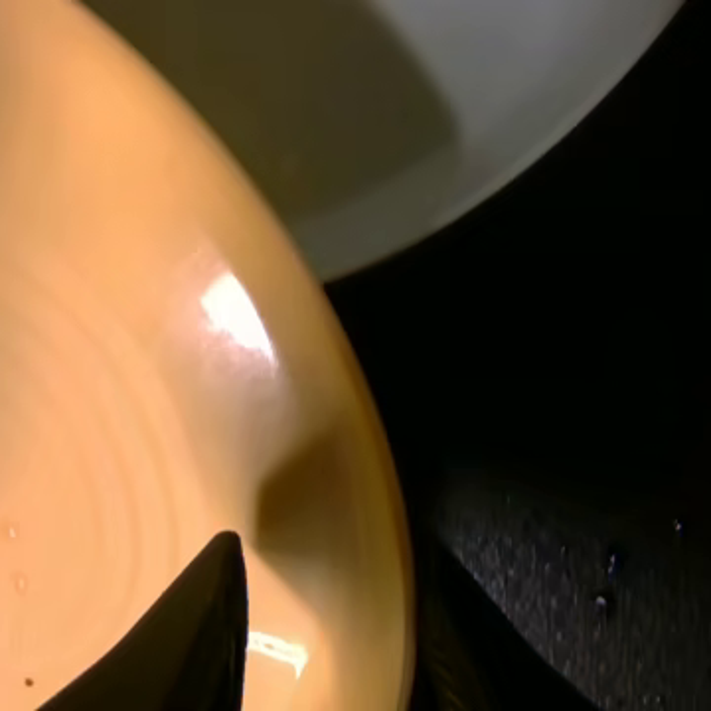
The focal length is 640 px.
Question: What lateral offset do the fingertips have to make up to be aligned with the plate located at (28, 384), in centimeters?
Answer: Roughly 5.4 cm left.

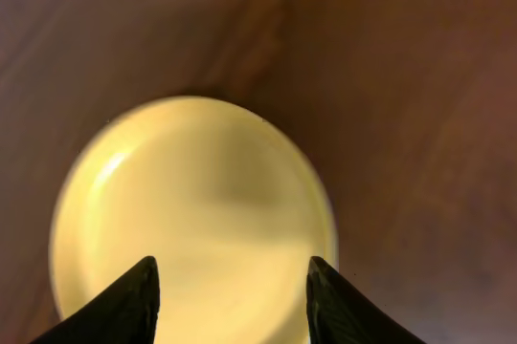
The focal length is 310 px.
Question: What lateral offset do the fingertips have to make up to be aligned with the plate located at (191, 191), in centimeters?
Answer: Roughly 2.6 cm left.

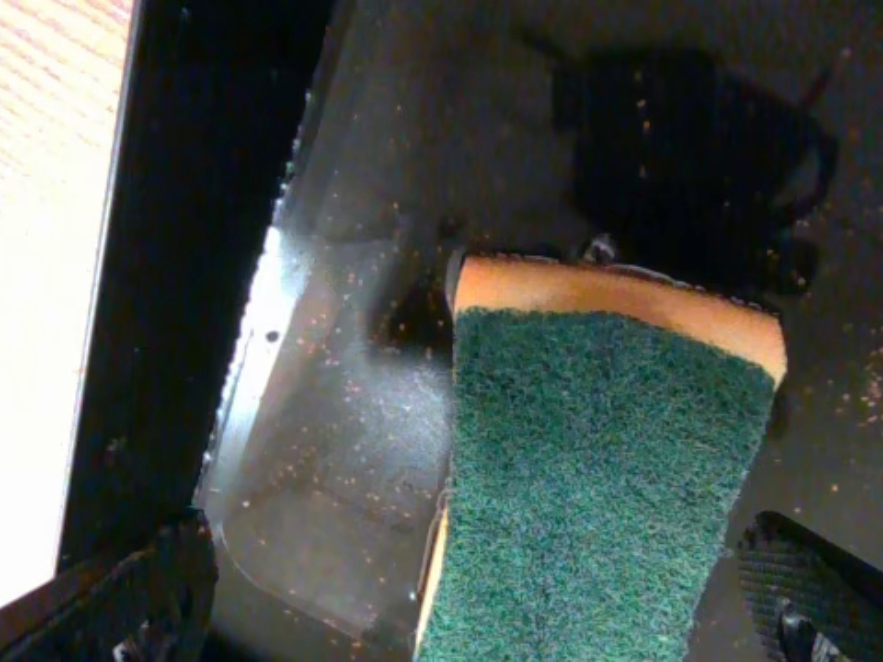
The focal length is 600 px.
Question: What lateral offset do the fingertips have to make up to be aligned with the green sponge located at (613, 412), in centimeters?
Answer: Roughly 2.2 cm right.

